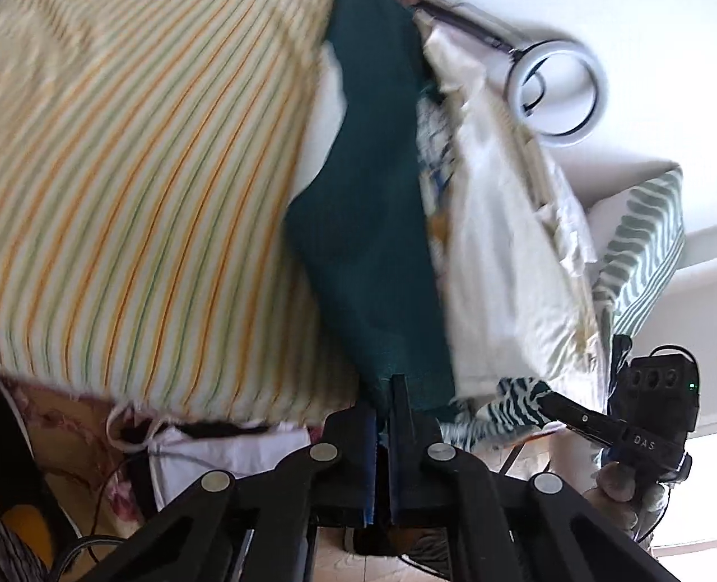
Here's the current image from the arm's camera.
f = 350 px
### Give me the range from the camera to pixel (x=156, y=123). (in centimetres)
Around 12.9 centimetres.

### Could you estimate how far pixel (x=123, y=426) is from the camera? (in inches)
That's 14.0 inches.

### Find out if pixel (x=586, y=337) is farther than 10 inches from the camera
Yes.

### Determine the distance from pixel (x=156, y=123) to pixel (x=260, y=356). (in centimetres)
That's roughly 12.0 centimetres.

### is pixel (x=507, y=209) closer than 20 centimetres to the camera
No.

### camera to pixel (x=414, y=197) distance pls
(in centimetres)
22.8 centimetres or so.

